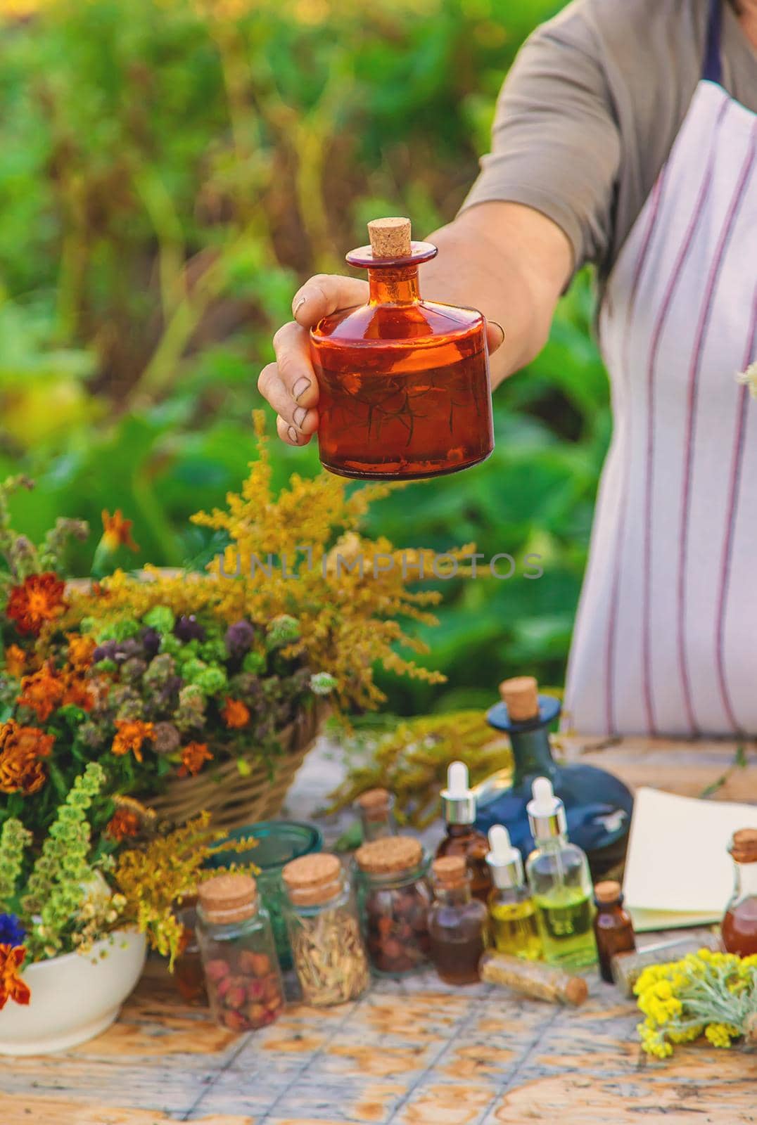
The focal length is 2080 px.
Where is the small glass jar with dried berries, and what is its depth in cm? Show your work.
Position in the image: (238, 954)
Edges: (223, 875), (251, 1031)
Span in the image = √((251 − 223)² + (1031 − 875)²) = 158 px
Physical span ≈ 9.6 cm
Depth = focal length × physical span ÷ span in the image = 2080 × 9.6 ÷ 158 = 126.4 cm
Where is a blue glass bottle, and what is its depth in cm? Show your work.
Position in the image: (568, 782)
Edges: (496, 706), (613, 865)
Span in the image = √((613 − 496)² + (865 − 706)²) = 197 px
Physical span ≈ 13.0 cm
Depth = focal length × physical span ÷ span in the image = 2080 × 13.0 ÷ 197 = 137.3 cm
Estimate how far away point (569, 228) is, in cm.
144.3
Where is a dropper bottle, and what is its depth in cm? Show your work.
Position in the image: (560, 883)
Edges: (539, 778), (573, 967)
Span in the image = √((573 − 539)² + (967 − 778)²) = 192 px
Physical span ≈ 11.8 cm
Depth = focal length × physical span ÷ span in the image = 2080 × 11.8 ÷ 192 = 127.8 cm
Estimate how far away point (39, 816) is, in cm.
127.0
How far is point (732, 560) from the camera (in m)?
1.582
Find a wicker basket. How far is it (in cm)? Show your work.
Position in the image: (240, 789)
Edges: (172, 820), (326, 714)
Span in the image = √((326 − 172)² + (820 − 714)²) = 187 px
Physical span ≈ 12.3 cm
Depth = focal length × physical span ÷ span in the image = 2080 × 12.3 ÷ 187 = 136.8 cm
